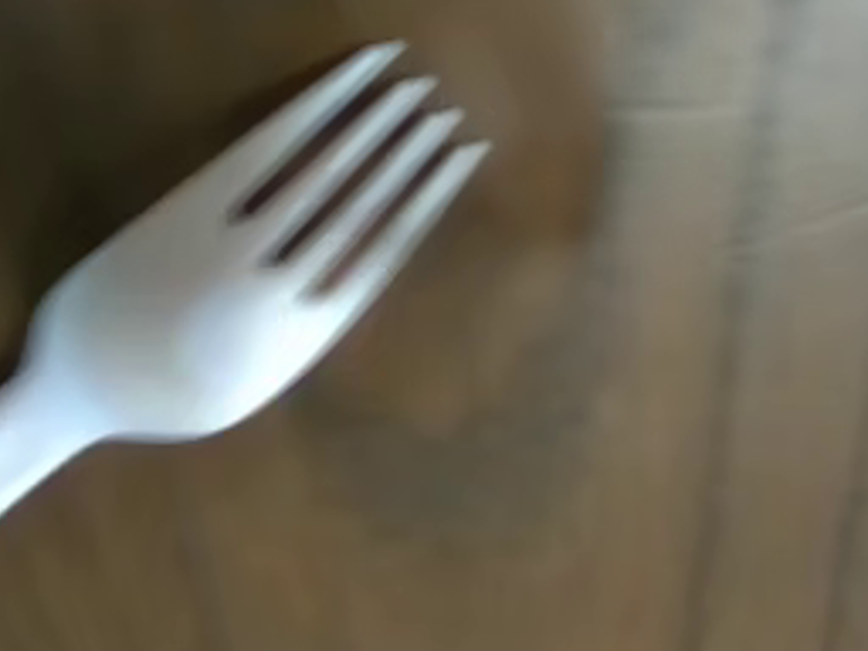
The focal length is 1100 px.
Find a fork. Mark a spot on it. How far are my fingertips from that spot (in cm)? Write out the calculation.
Where the fingertips would meet: at (374, 626), depth ≈ 9.5 cm
Fork: at (201, 310), depth ≈ 12.3 cm
Forward = object depth - fingertip depth = 12.3 - 9.5 = 2.8 cm
Right of the fingertips ≈ -1.9 cm
Down from the fingertips ≈ -2.5 cm
Total distance = √(forward² + right² + down²) = √(2.8² + (-1.9)² + (-2.5)²) = 4.2 cm
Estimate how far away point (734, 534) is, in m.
0.152
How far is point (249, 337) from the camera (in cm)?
12.4
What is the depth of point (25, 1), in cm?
11.1
